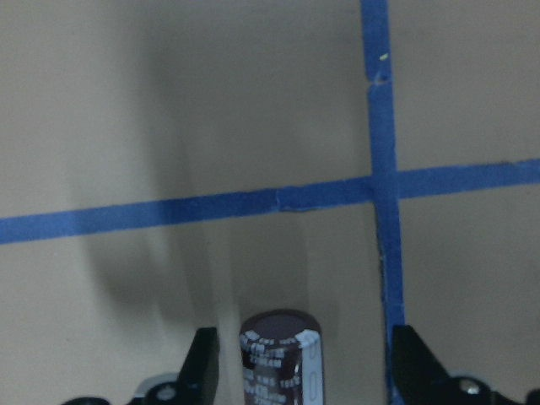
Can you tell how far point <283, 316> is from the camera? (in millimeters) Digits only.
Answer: 153
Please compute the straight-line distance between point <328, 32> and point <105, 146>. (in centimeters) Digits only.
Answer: 9.3
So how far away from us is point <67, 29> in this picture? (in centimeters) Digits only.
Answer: 13.8
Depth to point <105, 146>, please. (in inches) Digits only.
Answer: 5.7
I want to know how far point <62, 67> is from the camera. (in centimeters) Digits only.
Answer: 14.0
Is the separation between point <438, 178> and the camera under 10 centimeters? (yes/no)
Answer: no
